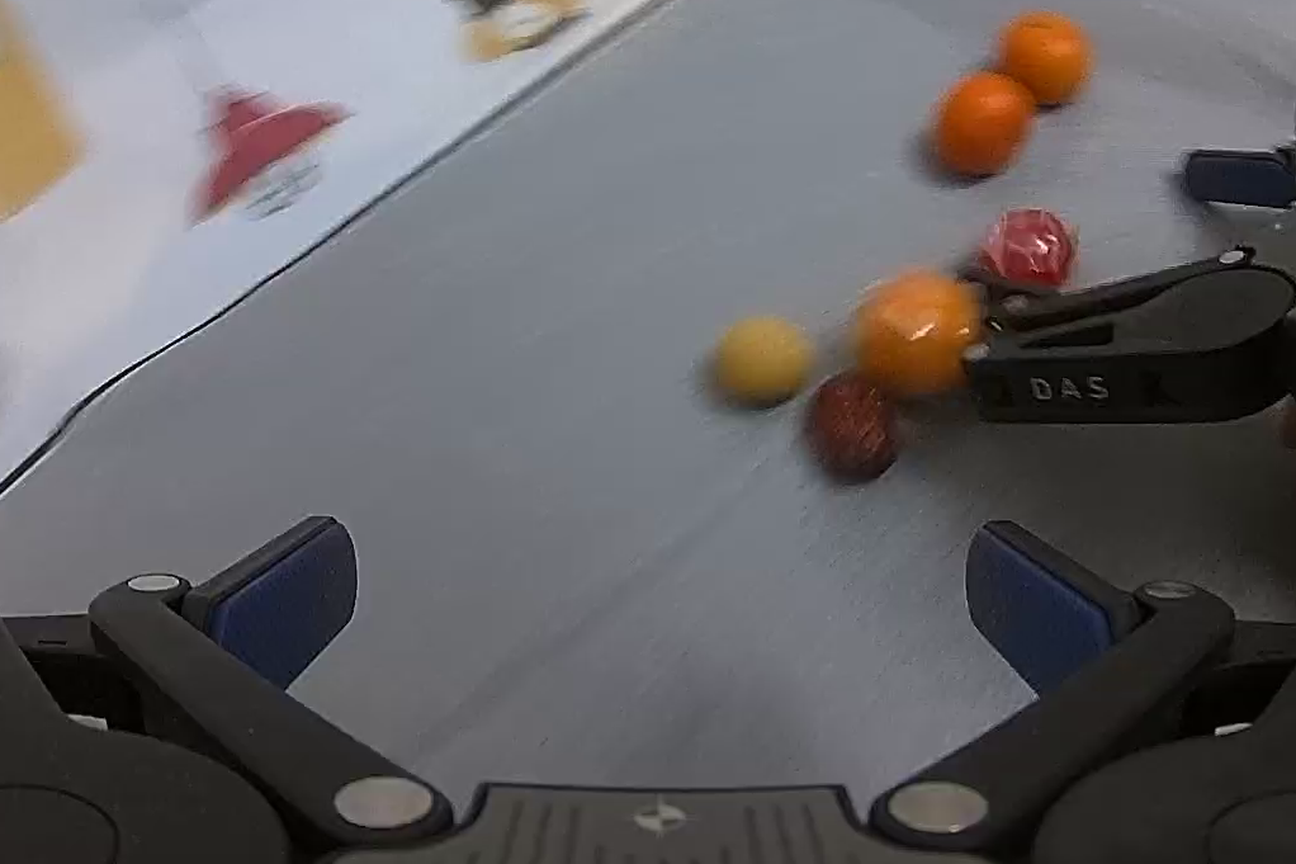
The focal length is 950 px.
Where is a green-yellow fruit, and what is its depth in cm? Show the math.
Location: (761, 354)
Opposite edges: (714, 360), (812, 360)
Apparent size = 812 - 714 = 98 px
Physical size ≈ 2.9 cm
Depth = focal length * physical size / apparent size = 950 * 2.9 / 98 = 28.1 cm
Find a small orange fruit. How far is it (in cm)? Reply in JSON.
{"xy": [987, 114], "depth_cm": 31.3}
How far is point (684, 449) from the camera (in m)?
0.278
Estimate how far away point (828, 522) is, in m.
0.255
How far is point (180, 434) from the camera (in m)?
0.315
